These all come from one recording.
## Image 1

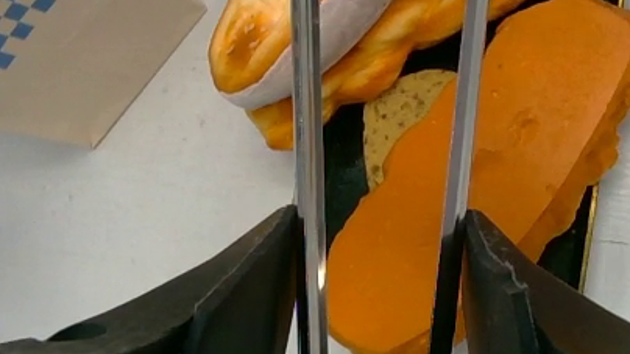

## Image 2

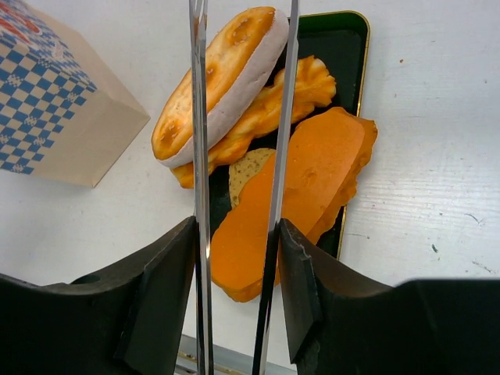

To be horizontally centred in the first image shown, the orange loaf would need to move left.
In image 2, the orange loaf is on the right.
